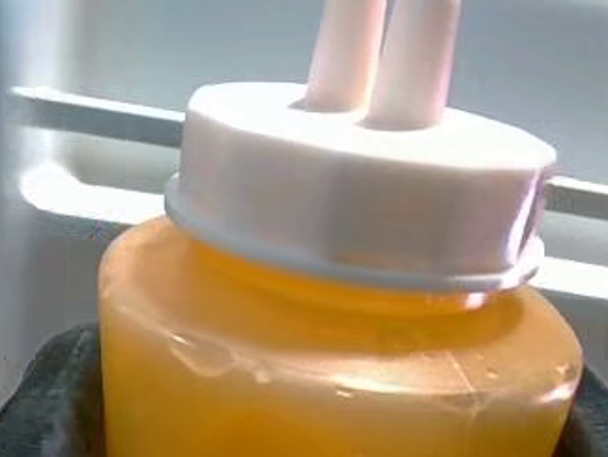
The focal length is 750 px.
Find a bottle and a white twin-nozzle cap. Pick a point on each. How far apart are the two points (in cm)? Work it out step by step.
Bottle: pixel (343, 377), depth ≈ 6.0 cm
White twin-nozzle cap: pixel (347, 178), depth ≈ 5.9 cm
Gap across the image ≈ 1.6 cm
Depth gap = 6.0 - 5.9 = 0.1 cm
Total distance = √(gap across the image² + depth gap²) = √(1.6² + 0.1²) = 1.6 cm
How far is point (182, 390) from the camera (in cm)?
6.4
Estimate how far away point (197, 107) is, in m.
0.066
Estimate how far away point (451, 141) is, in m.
0.063
